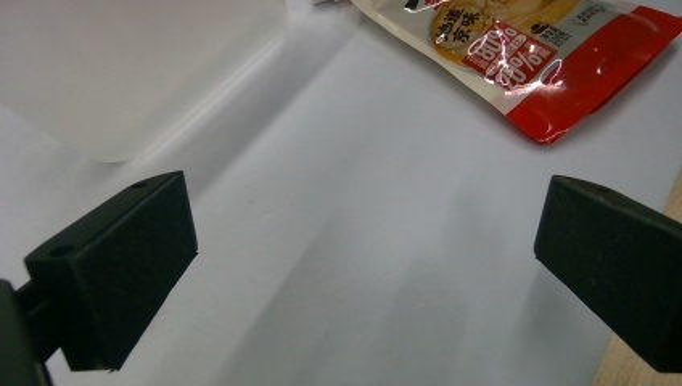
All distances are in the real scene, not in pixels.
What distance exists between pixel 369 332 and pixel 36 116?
0.480ft

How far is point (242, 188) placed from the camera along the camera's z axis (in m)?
0.154

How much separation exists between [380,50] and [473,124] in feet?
0.218

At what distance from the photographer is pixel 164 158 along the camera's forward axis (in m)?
0.169

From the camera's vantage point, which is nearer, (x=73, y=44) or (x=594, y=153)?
(x=73, y=44)

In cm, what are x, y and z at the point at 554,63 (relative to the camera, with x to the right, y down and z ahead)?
(8.7, -5.3, 14.2)

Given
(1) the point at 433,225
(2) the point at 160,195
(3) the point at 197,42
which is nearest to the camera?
(2) the point at 160,195

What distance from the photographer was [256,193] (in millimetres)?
152

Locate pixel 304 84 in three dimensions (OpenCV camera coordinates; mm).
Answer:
(-19, -56, 180)

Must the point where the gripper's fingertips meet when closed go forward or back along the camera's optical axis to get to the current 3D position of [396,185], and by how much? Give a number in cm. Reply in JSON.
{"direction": "forward", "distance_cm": 3.3}

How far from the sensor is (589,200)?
7.2 cm

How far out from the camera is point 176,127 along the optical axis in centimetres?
17.3

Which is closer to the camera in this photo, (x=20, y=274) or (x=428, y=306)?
(x=428, y=306)

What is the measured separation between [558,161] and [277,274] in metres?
0.121

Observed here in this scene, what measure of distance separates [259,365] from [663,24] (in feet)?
0.696

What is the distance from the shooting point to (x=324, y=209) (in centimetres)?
14.4

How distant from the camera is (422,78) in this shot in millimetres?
171

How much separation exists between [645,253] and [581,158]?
0.092m

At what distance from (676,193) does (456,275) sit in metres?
0.087

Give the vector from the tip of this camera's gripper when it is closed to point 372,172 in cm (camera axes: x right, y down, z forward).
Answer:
(0.3, -1.1, 3.8)

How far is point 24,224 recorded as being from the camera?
0.529 ft

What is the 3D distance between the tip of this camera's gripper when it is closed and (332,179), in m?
0.042

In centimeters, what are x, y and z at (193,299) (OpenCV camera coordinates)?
(-5.6, 4.1, 13.3)

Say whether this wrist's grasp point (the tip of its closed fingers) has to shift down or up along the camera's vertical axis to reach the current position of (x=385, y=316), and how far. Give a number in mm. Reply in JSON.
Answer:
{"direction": "down", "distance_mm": 41}

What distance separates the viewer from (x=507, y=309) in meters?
0.116

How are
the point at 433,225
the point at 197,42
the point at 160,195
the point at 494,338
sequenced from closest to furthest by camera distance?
the point at 160,195
the point at 494,338
the point at 433,225
the point at 197,42

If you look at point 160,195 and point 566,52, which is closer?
point 160,195
